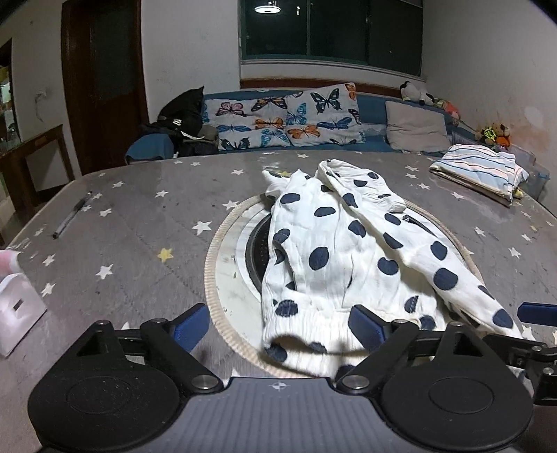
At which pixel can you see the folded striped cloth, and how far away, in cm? 477,171, 42 centimeters
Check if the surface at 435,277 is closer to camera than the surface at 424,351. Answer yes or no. no
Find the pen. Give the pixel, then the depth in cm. 71,216, 34 centimeters
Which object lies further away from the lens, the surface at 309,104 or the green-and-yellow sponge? not in this picture
